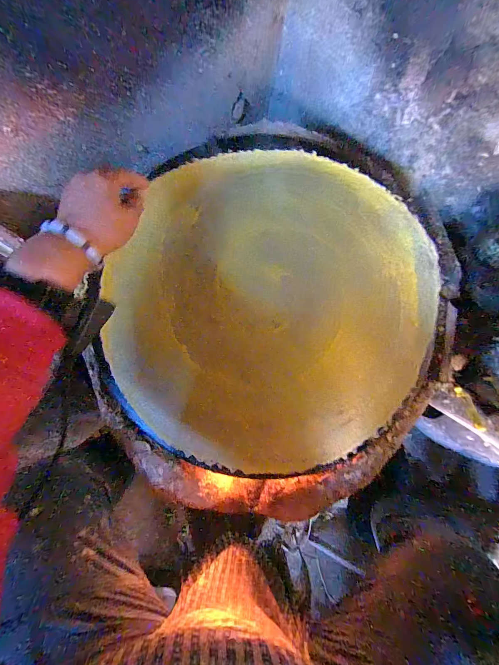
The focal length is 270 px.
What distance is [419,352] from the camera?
1.462ft

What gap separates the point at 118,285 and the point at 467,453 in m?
0.80

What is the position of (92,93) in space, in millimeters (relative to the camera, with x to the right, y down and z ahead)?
(-324, -493, 560)

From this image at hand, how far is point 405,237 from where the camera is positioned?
1.533 ft

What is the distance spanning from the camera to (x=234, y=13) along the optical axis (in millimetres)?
613

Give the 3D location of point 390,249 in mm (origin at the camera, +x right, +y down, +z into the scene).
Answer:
(238, -140, 465)

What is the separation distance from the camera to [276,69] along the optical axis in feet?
2.45

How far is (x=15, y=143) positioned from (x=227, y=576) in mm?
914

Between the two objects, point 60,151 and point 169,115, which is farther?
point 169,115

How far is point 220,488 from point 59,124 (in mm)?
787

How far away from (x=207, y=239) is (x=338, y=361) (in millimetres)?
290

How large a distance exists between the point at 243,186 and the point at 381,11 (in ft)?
1.60

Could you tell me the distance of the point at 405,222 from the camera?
18.49 inches

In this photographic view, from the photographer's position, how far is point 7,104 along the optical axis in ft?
1.59

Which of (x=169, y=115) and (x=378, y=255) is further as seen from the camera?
(x=169, y=115)

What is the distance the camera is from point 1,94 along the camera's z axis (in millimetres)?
472

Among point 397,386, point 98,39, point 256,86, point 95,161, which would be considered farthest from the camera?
point 256,86

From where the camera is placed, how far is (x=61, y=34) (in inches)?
18.97

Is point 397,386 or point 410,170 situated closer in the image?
point 397,386

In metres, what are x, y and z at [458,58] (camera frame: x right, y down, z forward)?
(0.382, -0.500, 0.505)

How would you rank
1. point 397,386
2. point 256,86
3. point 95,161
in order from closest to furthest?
point 397,386
point 95,161
point 256,86

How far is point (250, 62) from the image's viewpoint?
27.76 inches

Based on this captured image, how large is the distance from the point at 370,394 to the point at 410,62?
667mm
